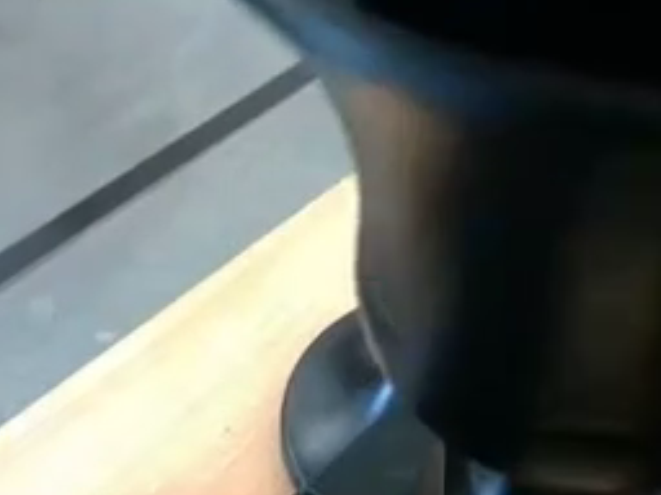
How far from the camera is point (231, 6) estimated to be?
216.3 centimetres

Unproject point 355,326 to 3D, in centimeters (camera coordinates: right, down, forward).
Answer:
(0.7, 2.0, 21.3)

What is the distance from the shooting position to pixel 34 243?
5.548ft

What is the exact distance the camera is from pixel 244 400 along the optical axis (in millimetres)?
214

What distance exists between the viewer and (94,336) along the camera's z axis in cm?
152.0

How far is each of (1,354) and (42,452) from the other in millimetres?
1404

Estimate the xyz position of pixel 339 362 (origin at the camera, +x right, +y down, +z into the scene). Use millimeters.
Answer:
(3, 28, 204)

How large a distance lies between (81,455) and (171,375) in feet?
0.095

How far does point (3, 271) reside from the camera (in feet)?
5.422

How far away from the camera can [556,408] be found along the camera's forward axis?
0.060 m

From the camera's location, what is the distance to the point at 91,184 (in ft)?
5.860

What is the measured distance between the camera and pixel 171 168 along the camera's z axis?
5.867 ft

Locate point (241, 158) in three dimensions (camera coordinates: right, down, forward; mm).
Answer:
(-178, -184, 1787)

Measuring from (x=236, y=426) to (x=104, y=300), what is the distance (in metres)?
1.416

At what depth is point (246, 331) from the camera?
228 millimetres

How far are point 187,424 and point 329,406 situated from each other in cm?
3.9
